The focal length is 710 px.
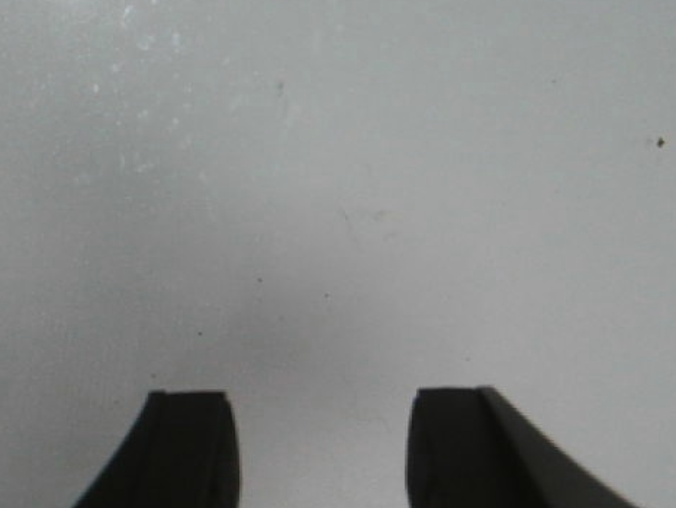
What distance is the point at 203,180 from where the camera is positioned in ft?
0.866

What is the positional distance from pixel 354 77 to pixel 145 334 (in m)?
0.126

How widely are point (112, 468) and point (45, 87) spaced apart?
8.35 inches

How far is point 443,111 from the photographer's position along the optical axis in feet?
0.922

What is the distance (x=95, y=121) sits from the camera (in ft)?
0.863

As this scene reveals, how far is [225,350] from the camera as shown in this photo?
25.3 cm

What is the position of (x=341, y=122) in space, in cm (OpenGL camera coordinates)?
(0.1, 5.1, -27.5)

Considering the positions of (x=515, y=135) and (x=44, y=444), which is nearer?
(x=44, y=444)

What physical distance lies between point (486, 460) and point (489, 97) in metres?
0.215

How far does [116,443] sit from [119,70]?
0.137m

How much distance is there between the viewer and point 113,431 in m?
0.243

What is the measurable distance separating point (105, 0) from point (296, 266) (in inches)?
4.98

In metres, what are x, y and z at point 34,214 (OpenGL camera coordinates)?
(-0.109, 0.014, -0.254)

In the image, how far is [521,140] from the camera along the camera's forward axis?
283mm

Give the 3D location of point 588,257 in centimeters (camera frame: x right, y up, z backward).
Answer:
(9.5, -0.1, -27.7)

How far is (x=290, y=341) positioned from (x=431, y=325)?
52 millimetres

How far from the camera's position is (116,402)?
0.245m

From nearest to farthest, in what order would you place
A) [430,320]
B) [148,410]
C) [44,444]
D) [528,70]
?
[148,410], [44,444], [430,320], [528,70]

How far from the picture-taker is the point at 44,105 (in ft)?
0.859

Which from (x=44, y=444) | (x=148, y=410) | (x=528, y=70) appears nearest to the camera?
(x=148, y=410)

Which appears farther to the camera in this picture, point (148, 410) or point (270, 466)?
point (270, 466)

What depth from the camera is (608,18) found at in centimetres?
29.8
